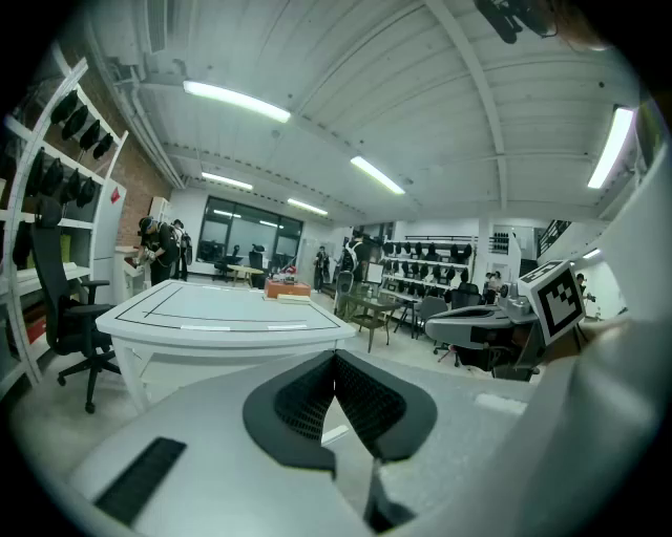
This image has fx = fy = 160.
What distance is point x=462, y=302 from the camera at in m? A rough figure will do.
=> The depth of point x=462, y=302 is 2.1 meters.
Estimate how far from the lens point x=244, y=207 is. Use m. A rough figure will do.
=> Looking through the camera, point x=244, y=207 is about 4.6 meters away.
What depth does the camera see point x=459, y=253 at in m? A rough figure will do.
=> Measured from the camera, point x=459, y=253 is 2.4 meters away.
Checking: how far is point x=457, y=267 from my camera right now in m? A rough figure will do.
=> In camera coordinates, point x=457, y=267 has a depth of 2.5 meters.
